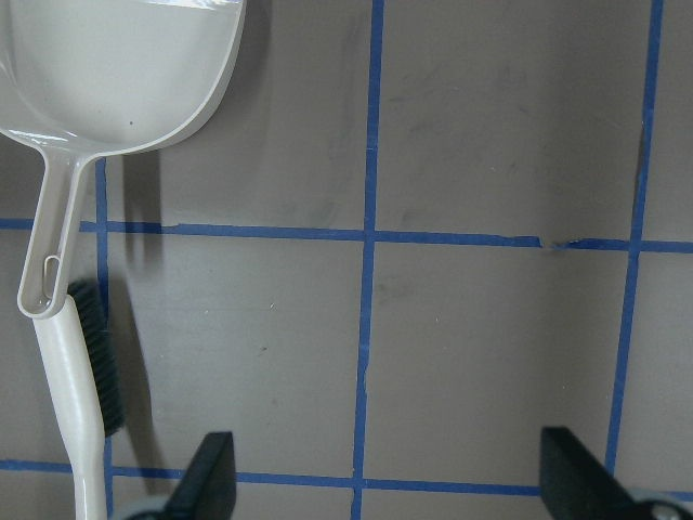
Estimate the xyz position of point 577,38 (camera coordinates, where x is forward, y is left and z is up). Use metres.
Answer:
(0.425, -0.192, 0.186)

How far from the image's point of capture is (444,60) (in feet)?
1.410

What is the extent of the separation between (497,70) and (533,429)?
0.328 meters

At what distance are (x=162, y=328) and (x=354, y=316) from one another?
179 millimetres

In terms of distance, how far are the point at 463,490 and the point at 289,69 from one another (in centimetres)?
42.1

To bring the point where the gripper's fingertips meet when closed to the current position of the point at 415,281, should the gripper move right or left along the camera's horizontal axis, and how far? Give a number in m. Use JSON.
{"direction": "right", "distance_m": 0.046}

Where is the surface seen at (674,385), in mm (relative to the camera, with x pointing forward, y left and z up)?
(461, -297, -119)

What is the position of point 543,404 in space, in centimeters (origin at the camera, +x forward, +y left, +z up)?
(46.7, -17.7, -13.8)

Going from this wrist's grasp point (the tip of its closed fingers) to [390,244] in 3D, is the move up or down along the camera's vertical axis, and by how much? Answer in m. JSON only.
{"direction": "up", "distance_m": 0.071}

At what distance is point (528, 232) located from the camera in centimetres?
44.7

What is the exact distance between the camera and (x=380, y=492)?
1.581 ft

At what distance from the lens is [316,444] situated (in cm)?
47.8

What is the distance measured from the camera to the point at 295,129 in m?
0.441

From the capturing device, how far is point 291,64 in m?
0.434

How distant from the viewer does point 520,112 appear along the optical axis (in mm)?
434

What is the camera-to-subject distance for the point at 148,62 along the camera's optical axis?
0.435 meters

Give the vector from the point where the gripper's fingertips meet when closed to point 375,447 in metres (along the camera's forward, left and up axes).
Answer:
(0.317, -0.010, -0.122)

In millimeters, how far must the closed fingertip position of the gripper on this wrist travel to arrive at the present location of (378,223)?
304

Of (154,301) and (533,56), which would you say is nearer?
(533,56)

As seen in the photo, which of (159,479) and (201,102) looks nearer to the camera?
(201,102)

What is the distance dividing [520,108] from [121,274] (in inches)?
15.26

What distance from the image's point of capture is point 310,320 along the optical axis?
0.462 meters

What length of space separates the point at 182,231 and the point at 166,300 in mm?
67

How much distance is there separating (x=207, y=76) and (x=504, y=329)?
34.8 cm

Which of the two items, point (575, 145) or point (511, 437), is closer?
point (575, 145)
